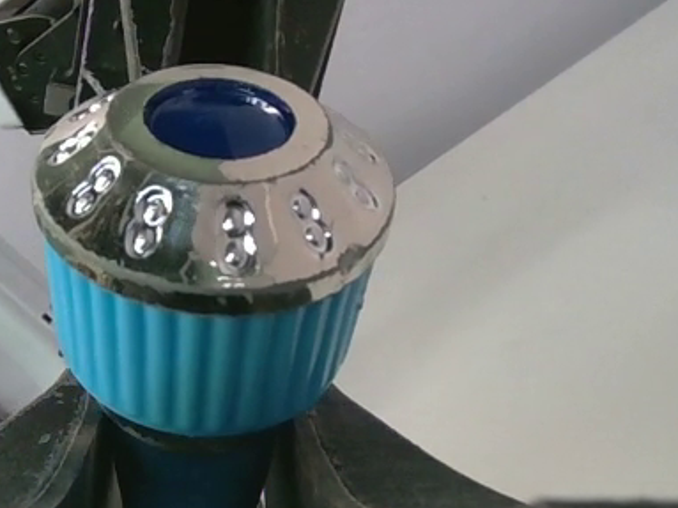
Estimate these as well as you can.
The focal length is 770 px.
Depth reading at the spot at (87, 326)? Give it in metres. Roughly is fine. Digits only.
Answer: 0.08
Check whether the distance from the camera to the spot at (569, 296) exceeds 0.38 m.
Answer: Yes.
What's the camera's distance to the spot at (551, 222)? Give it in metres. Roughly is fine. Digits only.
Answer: 0.68
